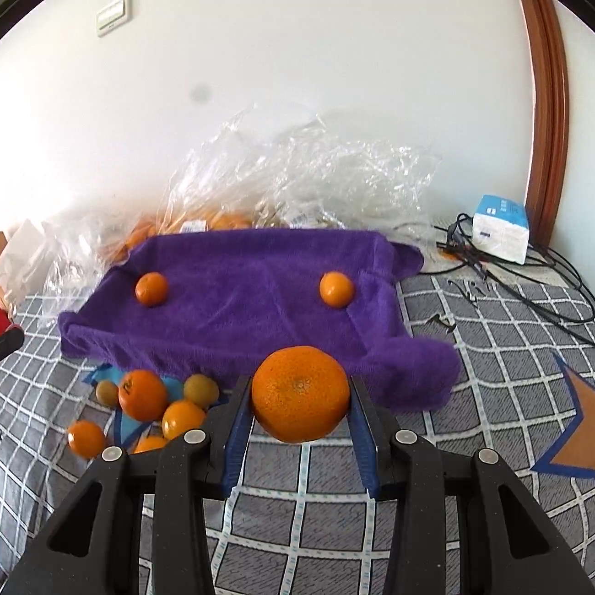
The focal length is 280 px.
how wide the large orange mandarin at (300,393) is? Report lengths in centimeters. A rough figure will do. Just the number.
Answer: 4
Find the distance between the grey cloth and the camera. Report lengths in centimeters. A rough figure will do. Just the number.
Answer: 13
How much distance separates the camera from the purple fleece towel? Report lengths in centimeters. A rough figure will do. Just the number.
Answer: 29
